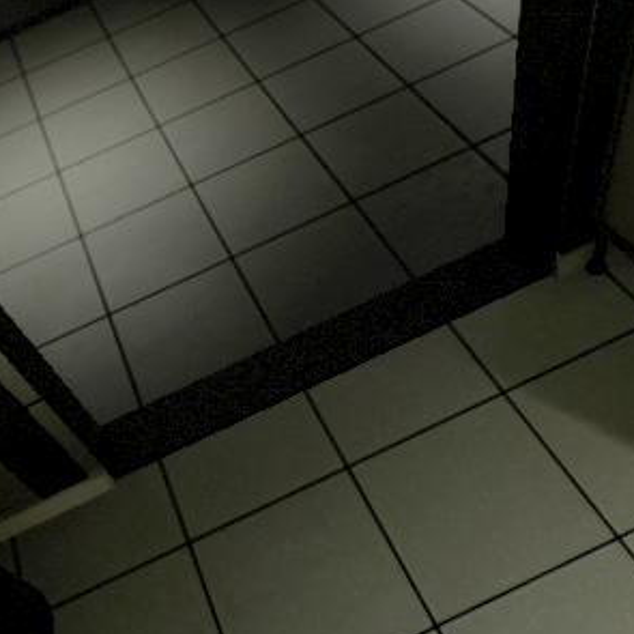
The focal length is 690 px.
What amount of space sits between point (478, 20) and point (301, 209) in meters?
1.31

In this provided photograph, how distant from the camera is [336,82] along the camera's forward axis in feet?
10.5

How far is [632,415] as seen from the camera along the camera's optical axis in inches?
75.1

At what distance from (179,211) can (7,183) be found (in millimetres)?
962

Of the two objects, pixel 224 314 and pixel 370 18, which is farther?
pixel 370 18

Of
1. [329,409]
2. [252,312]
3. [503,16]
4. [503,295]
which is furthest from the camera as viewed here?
[503,16]

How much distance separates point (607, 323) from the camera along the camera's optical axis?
212cm

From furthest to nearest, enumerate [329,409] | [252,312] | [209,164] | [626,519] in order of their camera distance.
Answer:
[209,164]
[252,312]
[329,409]
[626,519]

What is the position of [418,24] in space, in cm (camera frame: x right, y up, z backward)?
(44, 129, -336)

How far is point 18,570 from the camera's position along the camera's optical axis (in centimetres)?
189

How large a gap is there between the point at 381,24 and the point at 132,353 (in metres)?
2.03

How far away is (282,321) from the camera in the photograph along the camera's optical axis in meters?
2.35

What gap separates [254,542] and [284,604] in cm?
20

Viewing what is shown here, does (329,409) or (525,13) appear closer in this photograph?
(525,13)

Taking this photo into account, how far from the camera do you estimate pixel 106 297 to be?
2578 millimetres

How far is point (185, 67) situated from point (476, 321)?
213 centimetres

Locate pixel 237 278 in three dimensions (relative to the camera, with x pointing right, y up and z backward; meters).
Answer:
(-0.30, 0.13, -2.52)

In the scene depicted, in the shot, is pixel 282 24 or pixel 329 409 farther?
pixel 282 24

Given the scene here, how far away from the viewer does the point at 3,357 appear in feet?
5.12

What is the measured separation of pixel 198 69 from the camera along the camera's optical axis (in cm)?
349

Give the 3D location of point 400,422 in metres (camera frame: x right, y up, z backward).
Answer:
(0.24, -0.32, -2.01)

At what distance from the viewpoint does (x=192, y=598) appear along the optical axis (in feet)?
5.77

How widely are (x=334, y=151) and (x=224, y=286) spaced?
778mm
